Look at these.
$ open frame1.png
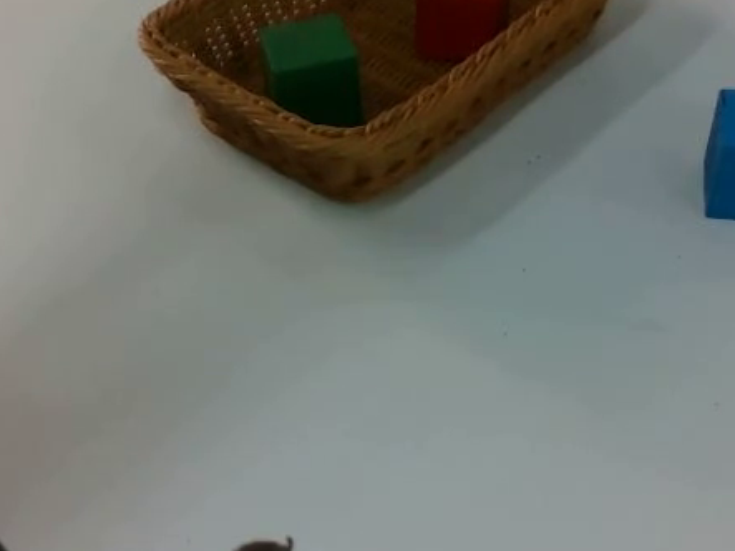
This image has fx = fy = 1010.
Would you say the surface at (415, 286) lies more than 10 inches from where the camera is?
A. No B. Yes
B
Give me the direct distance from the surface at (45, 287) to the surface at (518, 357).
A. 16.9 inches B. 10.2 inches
B
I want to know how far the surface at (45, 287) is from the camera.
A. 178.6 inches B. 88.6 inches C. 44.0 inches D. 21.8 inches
D
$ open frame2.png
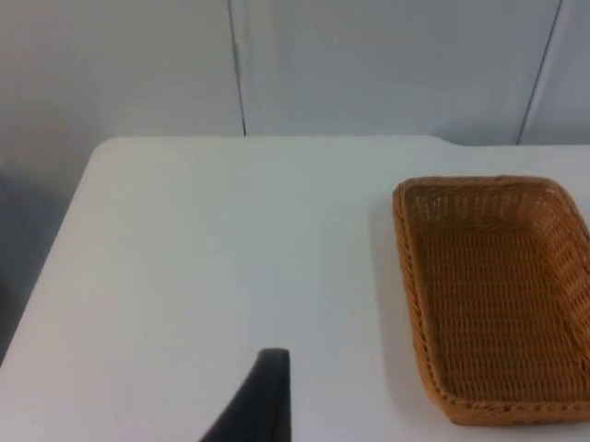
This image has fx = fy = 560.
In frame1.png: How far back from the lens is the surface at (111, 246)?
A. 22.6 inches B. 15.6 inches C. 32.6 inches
A
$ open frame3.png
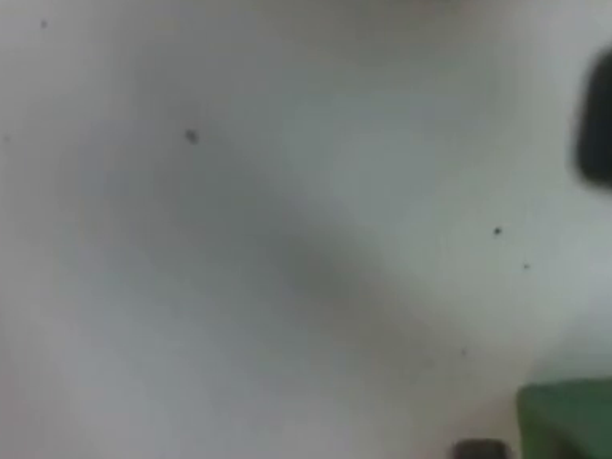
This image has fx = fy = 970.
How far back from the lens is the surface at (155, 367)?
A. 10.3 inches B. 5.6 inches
B
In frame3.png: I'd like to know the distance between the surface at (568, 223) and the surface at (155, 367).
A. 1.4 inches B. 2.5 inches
B
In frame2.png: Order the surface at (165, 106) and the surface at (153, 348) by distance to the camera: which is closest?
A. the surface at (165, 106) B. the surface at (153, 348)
B
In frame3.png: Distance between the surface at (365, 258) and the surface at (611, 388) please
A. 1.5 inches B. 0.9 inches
A
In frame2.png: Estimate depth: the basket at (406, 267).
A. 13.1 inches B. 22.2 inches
B
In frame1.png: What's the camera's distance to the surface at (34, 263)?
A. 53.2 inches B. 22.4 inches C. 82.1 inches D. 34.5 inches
B
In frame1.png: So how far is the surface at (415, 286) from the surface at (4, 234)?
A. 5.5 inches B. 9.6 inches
B
